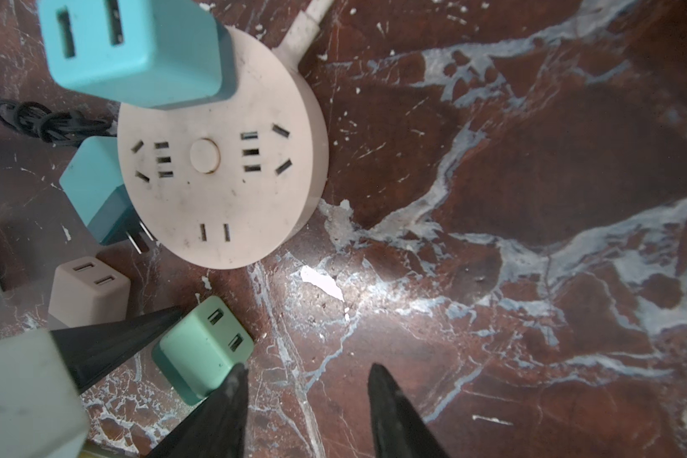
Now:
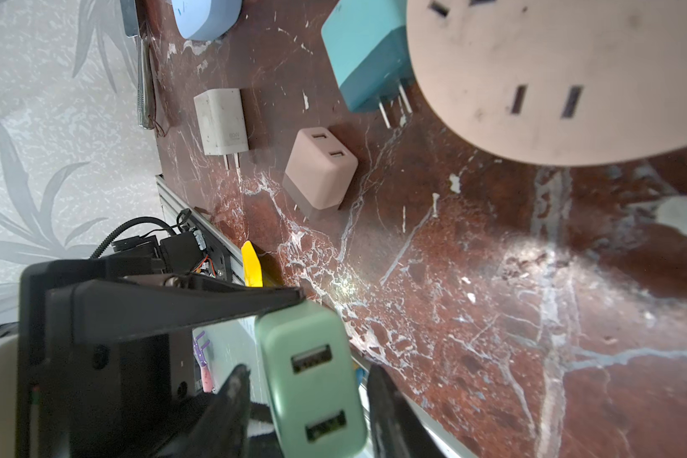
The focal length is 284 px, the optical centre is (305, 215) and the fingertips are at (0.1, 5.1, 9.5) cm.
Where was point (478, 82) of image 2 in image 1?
[179, 223]
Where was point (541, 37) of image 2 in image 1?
[201, 198]
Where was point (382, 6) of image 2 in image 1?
[107, 169]
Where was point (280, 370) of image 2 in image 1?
out of view
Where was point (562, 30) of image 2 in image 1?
[209, 195]
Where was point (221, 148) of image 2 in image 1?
out of view
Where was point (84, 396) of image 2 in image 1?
out of view
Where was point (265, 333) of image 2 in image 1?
out of view
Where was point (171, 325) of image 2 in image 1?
out of view
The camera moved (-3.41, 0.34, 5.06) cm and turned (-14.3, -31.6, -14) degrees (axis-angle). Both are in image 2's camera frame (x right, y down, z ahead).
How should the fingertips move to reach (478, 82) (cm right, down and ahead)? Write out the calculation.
In image 1: (179, 223)
Lens distortion: small
Without the rotation = (179, 223) rotated by (14.3, 31.6, 14) degrees = (352, 141)
Disparity in x = 352 - 478 = -126 px
Pixels from centre = 352 - 305 = 47 px
Depth = (focal length * move right - pixels from centre * move ahead) / disparity = (284 * (-3.41) - 47 * 5.06) / (-126) = (-968.44 - 237.82) / (-126) = -1206.26 / (-126) = 9.6 cm
Right of the camera: about 5.9 cm
Down from the camera: about -4.2 cm
Offset = (right, down, depth) - fingertips = (5.9, -4.2, 9.6) - (0.1, 5.1, 9.5) = (5.8, -9.3, 0.1) cm
Is that point where the fingertips would close? no
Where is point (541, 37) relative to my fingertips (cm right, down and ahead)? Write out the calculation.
In image 1: (201, 198)
Lens distortion: small
Without the rotation = (201, 198) rotated by (14.3, 31.6, 14) degrees = (377, 119)
Disparity in x = 377 - 541 = -164 px
Pixels from centre = 377 - 305 = 72 px
Depth = (focal length * move right - pixels from centre * move ahead) / disparity = (284 * (-3.41) - 72 * 5.06) / (-164) = (-968.44 - 364.32) / (-164) = -1332.76 / (-164) = 8.1 cm
Right of the camera: about 6.8 cm
Down from the camera: about -4.8 cm
Offset = (right, down, depth) - fingertips = (6.8, -4.8, 8.1) - (0.1, 5.1, 9.5) = (6.7, -9.9, -1.4) cm
Is that point where the fingertips would close? no
